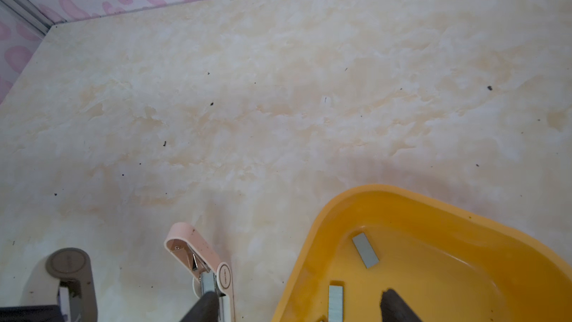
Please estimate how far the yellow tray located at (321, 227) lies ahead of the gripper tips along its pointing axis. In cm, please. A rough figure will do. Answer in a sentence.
Projected onto the approach axis, the distance from the fingertips to the yellow tray located at (321, 227) comes to 8 centimeters.
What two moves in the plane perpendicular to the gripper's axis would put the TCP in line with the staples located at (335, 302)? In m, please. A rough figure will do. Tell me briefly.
Go 0.03 meters to the right and 0.10 meters down.
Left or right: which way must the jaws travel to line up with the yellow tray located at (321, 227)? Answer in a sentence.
The yellow tray located at (321, 227) lies to the gripper's right.
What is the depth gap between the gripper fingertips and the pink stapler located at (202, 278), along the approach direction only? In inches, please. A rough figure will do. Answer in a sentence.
Ignoring sideways offset, the pink stapler located at (202, 278) is ahead of the fingertips along the gripper's pointing direction by 4 inches.
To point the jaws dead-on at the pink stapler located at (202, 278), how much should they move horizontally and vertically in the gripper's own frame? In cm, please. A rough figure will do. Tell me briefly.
It's 9 centimeters to the left and 10 centimeters down.
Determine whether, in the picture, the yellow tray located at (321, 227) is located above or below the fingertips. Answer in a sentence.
In the picture, the yellow tray located at (321, 227) is above the fingertips.
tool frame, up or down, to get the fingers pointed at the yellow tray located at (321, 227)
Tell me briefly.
Move the gripper down.
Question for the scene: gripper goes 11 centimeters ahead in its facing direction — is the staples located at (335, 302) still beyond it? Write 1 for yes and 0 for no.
0
